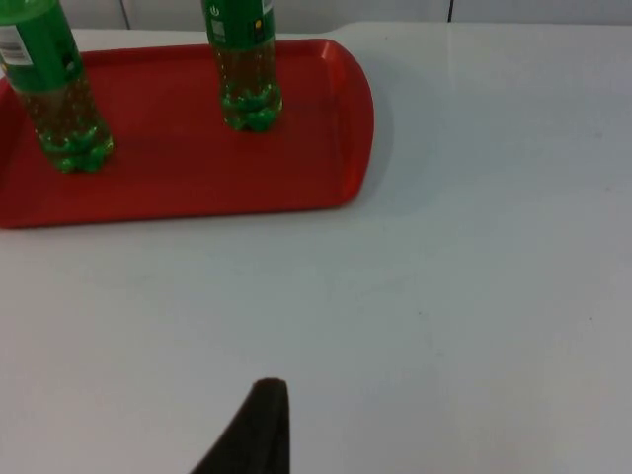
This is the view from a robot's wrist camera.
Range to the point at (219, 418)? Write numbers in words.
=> forty-one centimetres
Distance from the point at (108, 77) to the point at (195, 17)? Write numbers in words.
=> fourteen centimetres
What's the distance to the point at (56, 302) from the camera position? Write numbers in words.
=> forty-eight centimetres
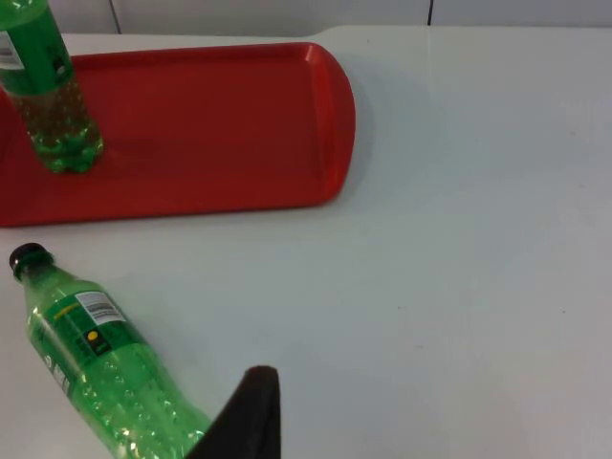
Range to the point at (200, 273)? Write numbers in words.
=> forty-nine centimetres
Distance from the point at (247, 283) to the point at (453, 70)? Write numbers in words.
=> thirty-six centimetres
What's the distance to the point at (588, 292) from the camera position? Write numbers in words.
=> forty-six centimetres
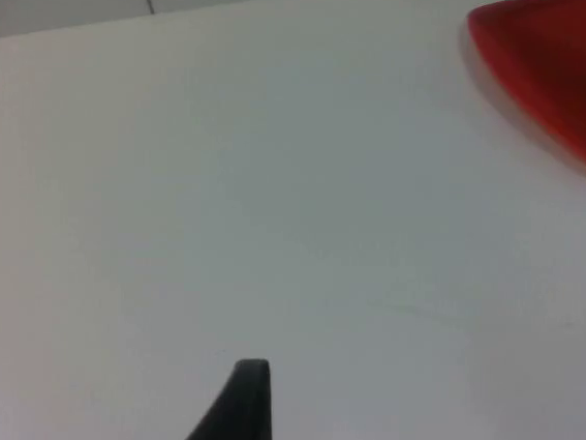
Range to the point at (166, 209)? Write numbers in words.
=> fifty-three centimetres
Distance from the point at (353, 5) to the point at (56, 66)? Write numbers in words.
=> thirty-three centimetres
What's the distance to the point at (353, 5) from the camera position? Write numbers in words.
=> seventy-one centimetres
